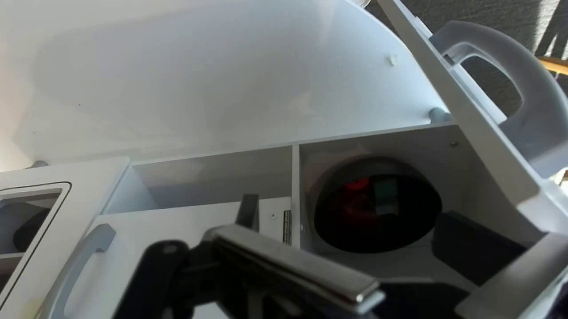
Question: Let me know the depth of the black pot at 377,208. In millimeters, please.
Answer: 464 millimetres

Question: What distance separates the spot at 246,296 from the camera? In millimeters, please.
Answer: 96 millimetres

Question: What distance separates the black pot at 377,208 from the spot at 325,156? In millimeters, please.
Answer: 108 millimetres

Question: Between the spot at 246,296 and the spot at 61,174, what's the distance? In millimeters, please.
Answer: 475 millimetres

Question: Need depth of the spot at 61,174 from the camera. In millimeters, please.
Answer: 459 millimetres

Question: Quick sanity check: the spot at 325,156 more than 600 millimetres out from the camera? Write 1 for yes and 0 for no.
Answer: 0

Question: Pick the nearer of the spot at 26,139 and the spot at 373,173.
Answer: the spot at 373,173

